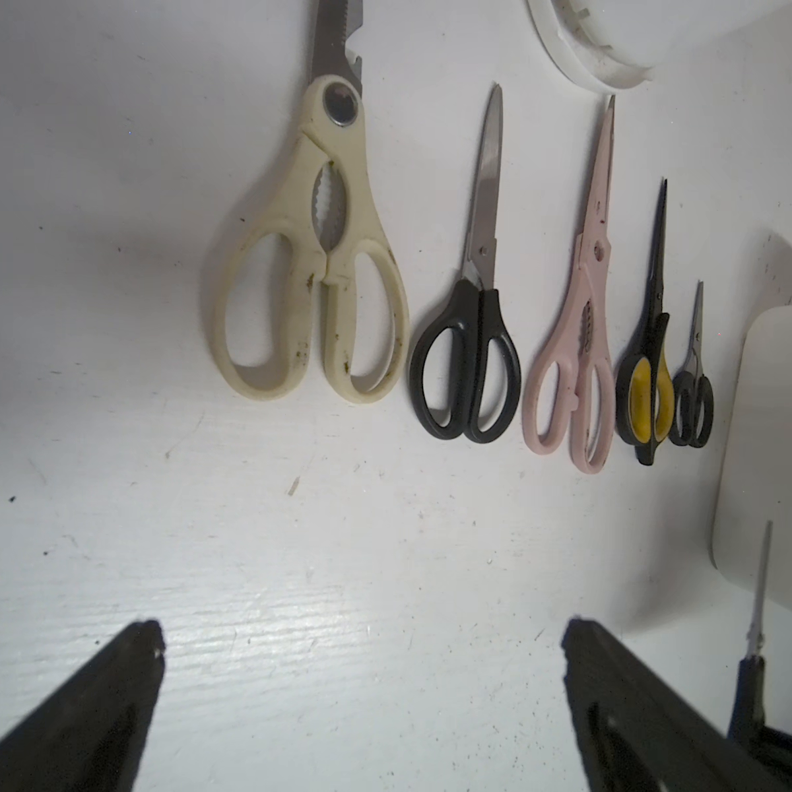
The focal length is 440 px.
> How much do the fingers need to go left or right to get in line with the pink scissors at column 577, row 353 in m?
The left/right gap between the gripper fingers and the pink scissors at column 577, row 353 measures 0.124 m to the right.
> How far must the fingertips go to be at the black-handled scissors at column 695, row 397 in m?
Distance from the claw tips to the black-handled scissors at column 695, row 397 is estimated at 0.346 m.
> wrist view, how much up or down to line the jaws with the cream scissors at column 330, row 130 in m?
The gripper's vertical error to the cream scissors at column 330, row 130, expressed in its own frame, is 0.094 m up.
> I'm aiming for the yellow-black scissors at column 643, row 381: left or right from here?
The lateral correction needed for the yellow-black scissors at column 643, row 381 is to the right.
